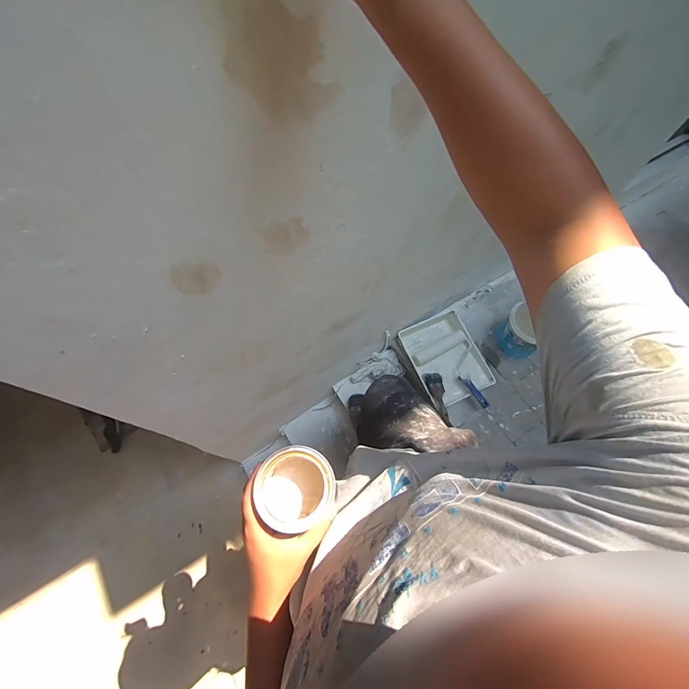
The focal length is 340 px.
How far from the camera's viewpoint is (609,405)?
23.4 cm

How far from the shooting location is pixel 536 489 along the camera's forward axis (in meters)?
0.243

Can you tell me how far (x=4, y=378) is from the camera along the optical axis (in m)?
0.504

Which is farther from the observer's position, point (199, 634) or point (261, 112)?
point (199, 634)

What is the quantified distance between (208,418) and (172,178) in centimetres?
73.1

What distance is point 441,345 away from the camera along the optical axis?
143.4 cm

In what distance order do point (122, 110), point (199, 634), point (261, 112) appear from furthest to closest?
1. point (199, 634)
2. point (261, 112)
3. point (122, 110)

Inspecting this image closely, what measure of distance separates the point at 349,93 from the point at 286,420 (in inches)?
51.12

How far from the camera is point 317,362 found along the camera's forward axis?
118.8 centimetres

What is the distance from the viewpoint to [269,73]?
0.360 m

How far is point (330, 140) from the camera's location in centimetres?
48.5

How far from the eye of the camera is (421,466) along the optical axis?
0.411m

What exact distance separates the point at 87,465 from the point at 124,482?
0.754ft

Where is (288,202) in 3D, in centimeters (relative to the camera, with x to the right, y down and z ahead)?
(-8.8, -22.5, 53.4)

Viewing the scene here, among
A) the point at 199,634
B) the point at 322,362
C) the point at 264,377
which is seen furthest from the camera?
the point at 199,634

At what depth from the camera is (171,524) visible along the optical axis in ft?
5.648

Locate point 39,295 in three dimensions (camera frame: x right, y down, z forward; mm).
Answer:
(-394, -63, 435)

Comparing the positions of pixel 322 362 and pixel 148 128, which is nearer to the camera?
pixel 148 128

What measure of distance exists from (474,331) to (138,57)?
143.2 centimetres

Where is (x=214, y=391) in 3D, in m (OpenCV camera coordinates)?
(-0.352, 0.127, 0.913)

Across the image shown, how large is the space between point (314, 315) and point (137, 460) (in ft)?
5.001

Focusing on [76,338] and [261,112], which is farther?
[76,338]

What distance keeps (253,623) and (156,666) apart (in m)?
1.669
